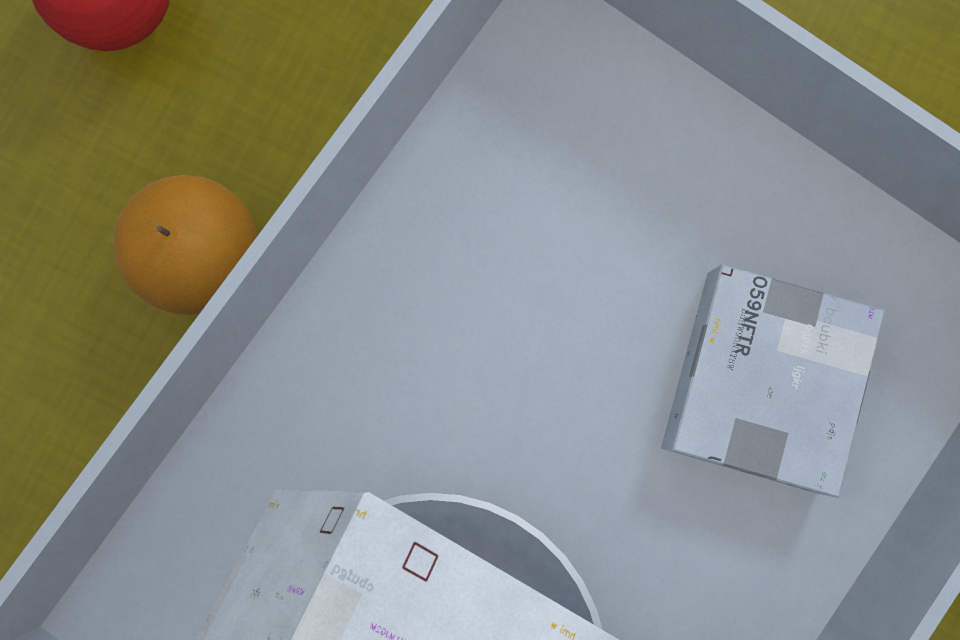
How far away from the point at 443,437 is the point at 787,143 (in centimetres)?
21.3

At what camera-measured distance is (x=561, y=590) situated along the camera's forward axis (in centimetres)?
42.0

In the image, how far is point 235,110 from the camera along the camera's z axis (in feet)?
1.541

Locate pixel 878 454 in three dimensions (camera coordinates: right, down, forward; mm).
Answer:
(183, 62, 451)

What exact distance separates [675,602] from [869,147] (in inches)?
8.70

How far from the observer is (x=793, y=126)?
463 millimetres

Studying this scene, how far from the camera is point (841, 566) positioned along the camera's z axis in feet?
1.462

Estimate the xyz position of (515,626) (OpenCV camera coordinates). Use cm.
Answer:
(1.1, 9.3, 29.9)

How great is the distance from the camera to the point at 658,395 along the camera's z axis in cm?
45.3

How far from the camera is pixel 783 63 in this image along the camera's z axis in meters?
0.418

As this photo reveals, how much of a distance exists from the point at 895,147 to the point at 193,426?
335mm

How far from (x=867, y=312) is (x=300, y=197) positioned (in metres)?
0.248

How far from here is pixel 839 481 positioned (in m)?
0.421

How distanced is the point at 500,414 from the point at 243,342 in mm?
122

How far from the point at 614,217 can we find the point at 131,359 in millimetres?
235

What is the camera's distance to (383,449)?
451 mm

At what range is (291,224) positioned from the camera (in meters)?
0.396

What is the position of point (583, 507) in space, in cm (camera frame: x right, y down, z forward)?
(4.7, 8.6, 44.8)

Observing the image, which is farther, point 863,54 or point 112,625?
point 863,54
